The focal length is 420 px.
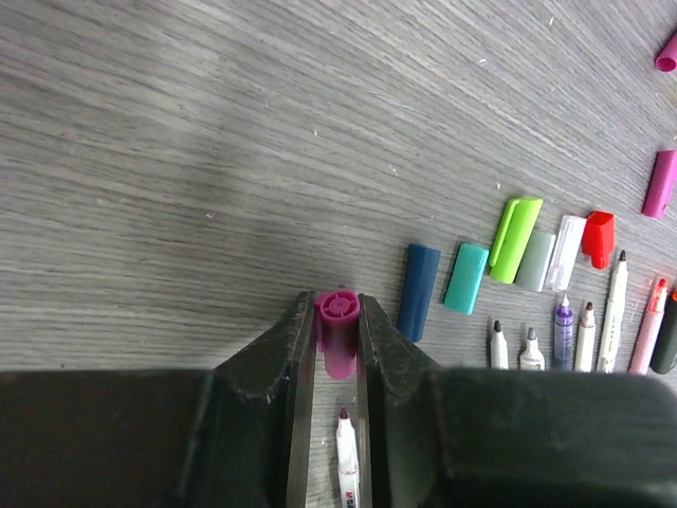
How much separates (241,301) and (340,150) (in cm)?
6.0

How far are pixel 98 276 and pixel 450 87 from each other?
0.135 metres

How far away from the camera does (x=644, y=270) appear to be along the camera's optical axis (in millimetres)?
295

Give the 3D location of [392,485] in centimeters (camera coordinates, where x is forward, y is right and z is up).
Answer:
(6.1, 0.8, -3.4)

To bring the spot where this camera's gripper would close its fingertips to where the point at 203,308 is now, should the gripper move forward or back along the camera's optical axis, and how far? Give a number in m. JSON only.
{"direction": "back", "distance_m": 0.018}

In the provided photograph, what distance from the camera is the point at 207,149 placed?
118 millimetres

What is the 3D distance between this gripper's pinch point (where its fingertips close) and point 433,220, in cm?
5.7

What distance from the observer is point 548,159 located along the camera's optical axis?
19.9 cm

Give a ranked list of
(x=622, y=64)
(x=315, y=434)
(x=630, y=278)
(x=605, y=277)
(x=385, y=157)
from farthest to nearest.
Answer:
(x=630, y=278) → (x=605, y=277) → (x=622, y=64) → (x=315, y=434) → (x=385, y=157)

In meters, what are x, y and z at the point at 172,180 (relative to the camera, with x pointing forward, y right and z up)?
(0.115, -0.046, 0.021)

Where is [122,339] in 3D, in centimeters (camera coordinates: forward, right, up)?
(12.1, -6.4, -2.5)

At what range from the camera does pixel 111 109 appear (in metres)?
0.103

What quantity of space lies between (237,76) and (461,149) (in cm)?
9.4

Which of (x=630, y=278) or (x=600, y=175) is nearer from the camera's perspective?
(x=600, y=175)

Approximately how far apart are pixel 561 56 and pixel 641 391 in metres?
0.193

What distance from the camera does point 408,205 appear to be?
0.163m

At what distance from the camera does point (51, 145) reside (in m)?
0.099

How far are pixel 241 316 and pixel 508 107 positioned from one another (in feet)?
0.454

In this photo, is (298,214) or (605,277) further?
(605,277)

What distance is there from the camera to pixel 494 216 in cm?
19.1

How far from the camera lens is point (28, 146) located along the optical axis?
0.317 feet

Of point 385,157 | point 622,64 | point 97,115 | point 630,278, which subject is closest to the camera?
point 97,115

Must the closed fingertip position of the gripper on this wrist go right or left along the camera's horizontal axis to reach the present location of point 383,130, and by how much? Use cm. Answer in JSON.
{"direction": "right", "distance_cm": 1.8}

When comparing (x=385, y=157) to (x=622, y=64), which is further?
(x=622, y=64)

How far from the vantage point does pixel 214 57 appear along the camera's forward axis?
0.111m

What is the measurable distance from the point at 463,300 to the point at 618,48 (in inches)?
5.83

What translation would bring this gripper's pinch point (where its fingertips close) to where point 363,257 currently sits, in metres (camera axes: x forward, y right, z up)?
(0.009, 0.012, 0.016)
